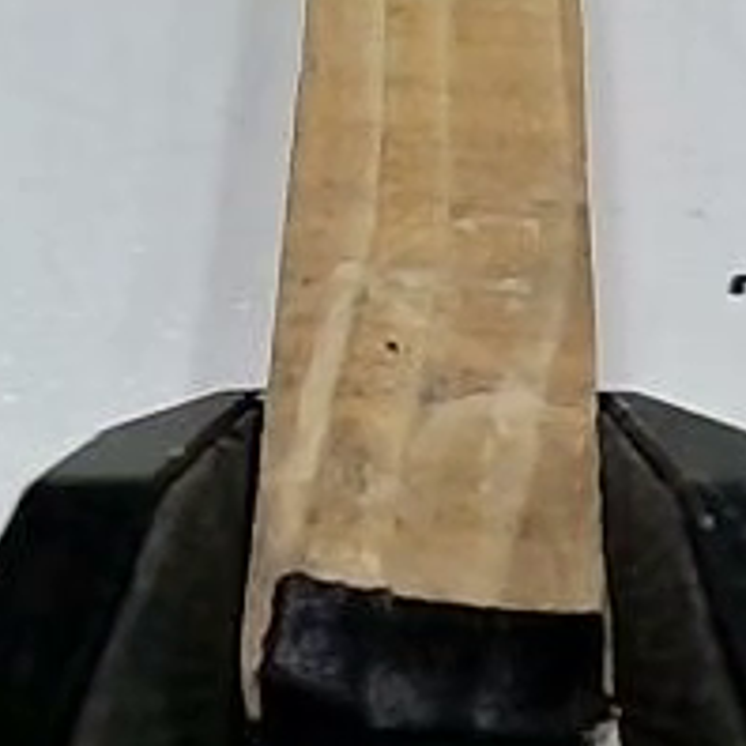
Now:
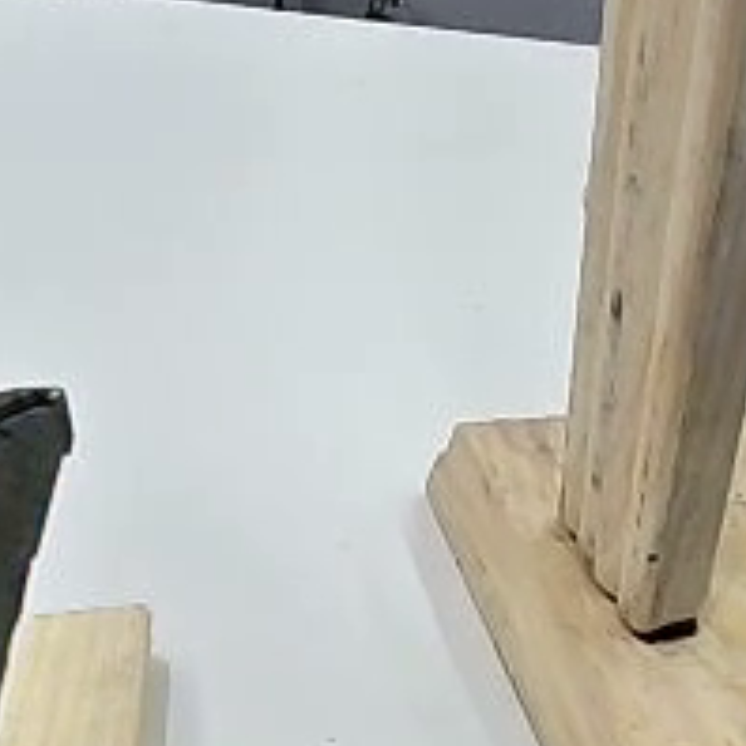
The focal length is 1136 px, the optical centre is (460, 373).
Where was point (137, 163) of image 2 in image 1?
out of view
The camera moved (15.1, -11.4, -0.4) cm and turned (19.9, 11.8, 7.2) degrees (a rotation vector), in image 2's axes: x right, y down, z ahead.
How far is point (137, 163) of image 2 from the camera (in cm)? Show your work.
Match in image 1: out of view, so can't triangulate
Depth ~ 36.0 cm
